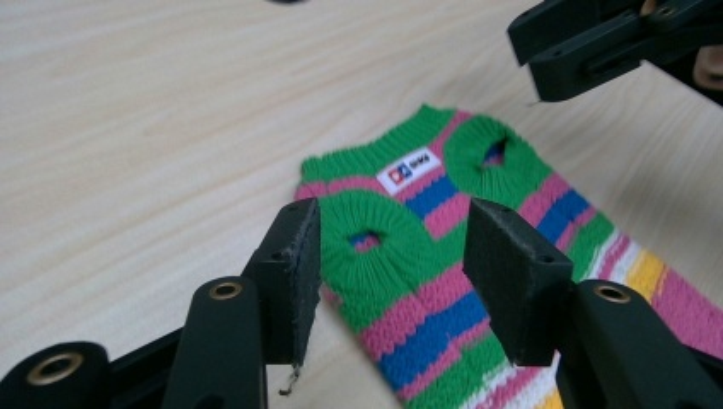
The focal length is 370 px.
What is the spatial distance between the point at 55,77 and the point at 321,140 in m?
0.15

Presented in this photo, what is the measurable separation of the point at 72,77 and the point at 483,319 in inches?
10.16

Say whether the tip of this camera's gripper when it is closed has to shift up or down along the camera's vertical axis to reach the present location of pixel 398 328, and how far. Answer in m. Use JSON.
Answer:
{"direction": "down", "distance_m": 0.045}

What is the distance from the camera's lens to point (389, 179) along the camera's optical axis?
0.20 metres

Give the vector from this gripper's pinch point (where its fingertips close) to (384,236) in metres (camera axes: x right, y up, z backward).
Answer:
(0.002, -0.008, -0.068)

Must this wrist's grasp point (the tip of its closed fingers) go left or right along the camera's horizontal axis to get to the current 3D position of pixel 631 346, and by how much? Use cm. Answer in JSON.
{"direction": "right", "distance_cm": 3.1}

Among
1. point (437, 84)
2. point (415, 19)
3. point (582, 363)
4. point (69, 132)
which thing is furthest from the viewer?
point (415, 19)

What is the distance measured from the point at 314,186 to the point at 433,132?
0.09 metres

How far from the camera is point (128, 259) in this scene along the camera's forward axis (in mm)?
161

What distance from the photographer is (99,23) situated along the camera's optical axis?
0.24m

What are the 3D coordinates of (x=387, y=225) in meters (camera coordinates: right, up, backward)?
(0.013, -0.010, -0.185)

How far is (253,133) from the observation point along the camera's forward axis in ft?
0.70

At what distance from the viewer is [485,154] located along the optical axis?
0.743 feet

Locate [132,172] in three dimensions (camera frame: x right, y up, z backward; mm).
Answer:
(-115, 16, -184)

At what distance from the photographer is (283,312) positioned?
7.3 centimetres

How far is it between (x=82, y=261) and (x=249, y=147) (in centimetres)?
9.4

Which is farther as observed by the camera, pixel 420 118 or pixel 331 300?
pixel 420 118

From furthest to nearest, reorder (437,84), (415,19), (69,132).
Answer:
(415,19) > (437,84) > (69,132)

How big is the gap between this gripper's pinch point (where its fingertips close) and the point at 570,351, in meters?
0.06

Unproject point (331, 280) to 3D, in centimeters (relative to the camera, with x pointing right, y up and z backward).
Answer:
(-1.3, -3.3, -16.3)

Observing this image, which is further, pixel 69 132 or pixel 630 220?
pixel 630 220

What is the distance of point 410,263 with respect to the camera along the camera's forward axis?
0.566 ft

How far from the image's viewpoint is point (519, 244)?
7.7 cm

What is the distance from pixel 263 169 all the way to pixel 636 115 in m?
0.29

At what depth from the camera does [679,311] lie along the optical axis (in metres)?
0.19

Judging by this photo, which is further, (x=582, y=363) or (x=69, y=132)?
(x=69, y=132)

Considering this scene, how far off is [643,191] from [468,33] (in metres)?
0.18
